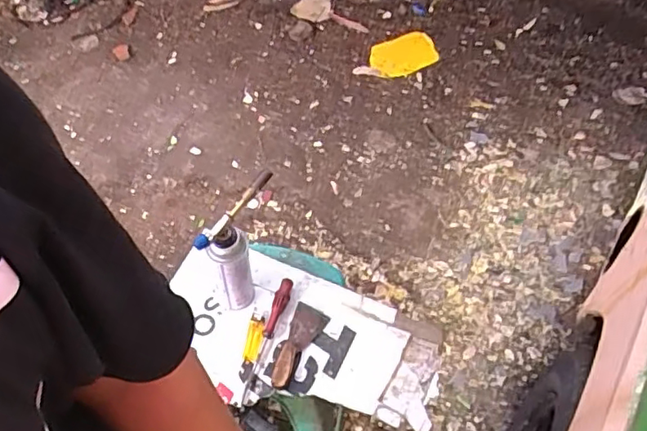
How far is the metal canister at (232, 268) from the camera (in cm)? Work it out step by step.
Edges: (220, 230), (249, 305)
Physical size across the line of sight ≈ 12.7 cm
Apparent size = sqrt((249 - 220)^2 + (305 - 230)^2) = 80 px
Focal length ≈ 580 px
Depth = focal length * physical size / apparent size = 580 * 12.7 / 80 = 92.1 cm
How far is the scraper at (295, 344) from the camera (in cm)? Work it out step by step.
Edges: (315, 308), (275, 388)
Physical size across the line of sight ≈ 14.1 cm
Apparent size = sqrt((315 - 275)^2 + (388 - 308)^2) = 89 px
Depth = focal length * physical size / apparent size = 580 * 14.1 / 89 = 91.9 cm
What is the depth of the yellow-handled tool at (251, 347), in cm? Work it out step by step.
Edges: (256, 314), (243, 382)
Physical size across the line of sight ≈ 11.2 cm
Apparent size = sqrt((256 - 243)^2 + (382 - 314)^2) = 69 px
Depth = focal length * physical size / apparent size = 580 * 11.2 / 69 = 94.1 cm
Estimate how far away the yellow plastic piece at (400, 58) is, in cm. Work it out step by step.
Edges: (370, 67), (434, 44)
Physical size across the line of sight ≈ 21.1 cm
Apparent size = sqrt((434 - 370)^2 + (67 - 44)^2) = 68 px
Depth = focal length * physical size / apparent size = 580 * 21.1 / 68 = 180.0 cm
